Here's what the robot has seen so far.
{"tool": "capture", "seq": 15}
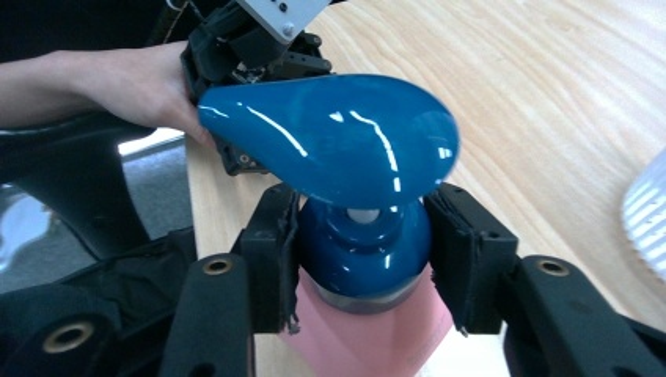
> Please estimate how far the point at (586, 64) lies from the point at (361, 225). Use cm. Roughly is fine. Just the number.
36
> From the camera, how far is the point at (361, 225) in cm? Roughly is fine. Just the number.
8
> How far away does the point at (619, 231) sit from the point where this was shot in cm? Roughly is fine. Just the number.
22
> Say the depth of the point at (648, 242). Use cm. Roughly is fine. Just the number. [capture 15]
20
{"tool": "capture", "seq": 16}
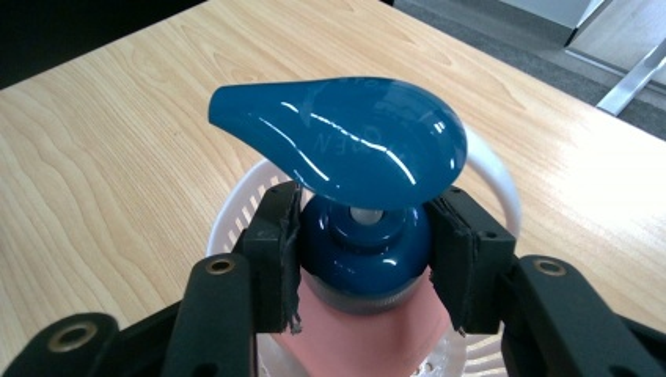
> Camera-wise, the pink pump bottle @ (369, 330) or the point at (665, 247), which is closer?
pink pump bottle @ (369, 330)
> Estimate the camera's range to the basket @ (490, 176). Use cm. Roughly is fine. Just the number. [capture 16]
10
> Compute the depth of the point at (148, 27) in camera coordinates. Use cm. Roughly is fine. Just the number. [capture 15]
104
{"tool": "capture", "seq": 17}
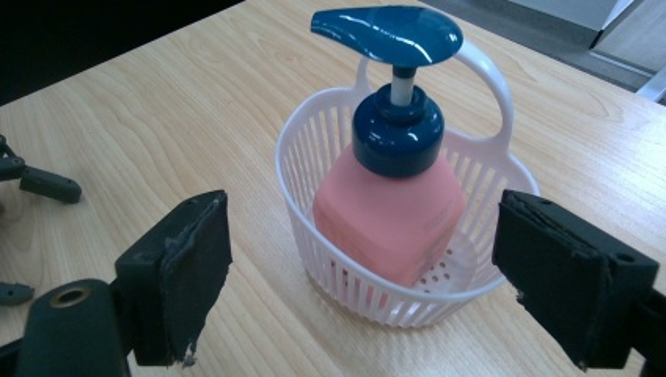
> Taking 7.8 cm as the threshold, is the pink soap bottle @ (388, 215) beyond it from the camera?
Yes.
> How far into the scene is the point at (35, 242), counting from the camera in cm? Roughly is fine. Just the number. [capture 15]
106
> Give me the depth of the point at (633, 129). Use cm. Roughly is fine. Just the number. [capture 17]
30
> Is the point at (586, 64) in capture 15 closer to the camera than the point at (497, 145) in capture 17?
No.
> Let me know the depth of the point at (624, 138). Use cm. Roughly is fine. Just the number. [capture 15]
26
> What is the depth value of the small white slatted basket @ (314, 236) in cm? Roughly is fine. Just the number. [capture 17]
15
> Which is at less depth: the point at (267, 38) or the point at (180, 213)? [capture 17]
point at (180, 213)
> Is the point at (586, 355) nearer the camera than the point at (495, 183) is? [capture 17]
Yes.
